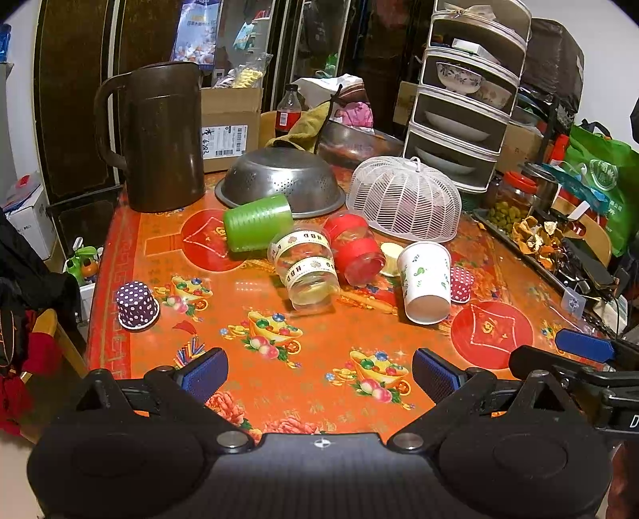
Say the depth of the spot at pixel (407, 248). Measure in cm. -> 35.1 centimetres
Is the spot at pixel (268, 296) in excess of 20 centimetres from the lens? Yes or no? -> Yes
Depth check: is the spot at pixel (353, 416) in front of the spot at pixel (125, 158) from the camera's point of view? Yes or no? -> Yes
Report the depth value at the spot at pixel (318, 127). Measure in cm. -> 63.3 centimetres
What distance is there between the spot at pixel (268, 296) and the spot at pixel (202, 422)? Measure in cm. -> 27.4 centimetres
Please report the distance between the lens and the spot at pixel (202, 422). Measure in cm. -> 6.5 centimetres
